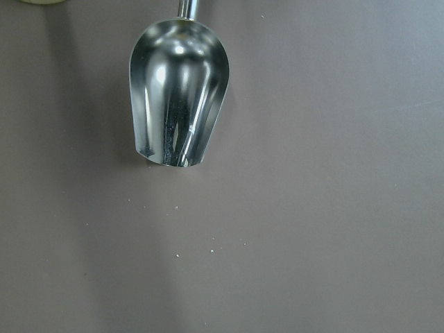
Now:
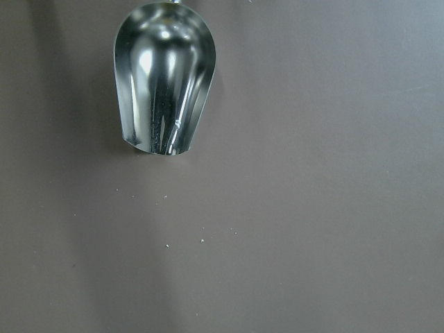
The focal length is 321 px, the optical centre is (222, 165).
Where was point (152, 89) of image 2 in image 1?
[165, 102]
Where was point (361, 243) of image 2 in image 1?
[369, 255]
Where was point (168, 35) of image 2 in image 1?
[182, 50]
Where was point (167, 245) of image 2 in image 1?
[177, 255]
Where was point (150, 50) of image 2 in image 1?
[164, 65]
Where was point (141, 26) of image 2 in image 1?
[156, 42]
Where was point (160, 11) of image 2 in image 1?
[175, 27]
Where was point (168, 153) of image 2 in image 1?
[180, 165]
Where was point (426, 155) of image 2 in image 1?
[434, 168]
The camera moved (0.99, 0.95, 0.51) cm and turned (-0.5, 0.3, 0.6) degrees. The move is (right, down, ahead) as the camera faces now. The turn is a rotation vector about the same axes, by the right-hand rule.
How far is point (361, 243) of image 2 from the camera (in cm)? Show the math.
In image 1: (369, 255)
Lens distortion: small
Corrected for the turn = (369, 255) rotated by (0.5, -0.3, -0.6) degrees = (368, 250)
Parallax in x = 368 − 361 = 7 px, too small to triangulate
Depth by eye ≈ 36.6 cm
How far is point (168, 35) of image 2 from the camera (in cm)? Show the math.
In image 1: (182, 50)
Lens distortion: small
Corrected for the turn = (182, 50) rotated by (0.5, -0.3, -0.6) degrees = (179, 47)
Parallax in y = 47 − 35 = 12 px
Pixels from centre = 47 − 165 = -118 px
Depth = (focal length × move down − pixels from centre × move ahead) ÷ parallax = (321 × 0.95 − (-118) × 0.51) ÷ 12 = (304.95 − (-60.18)) ÷ 12 = 365.13 ÷ 12 = 30.4 cm
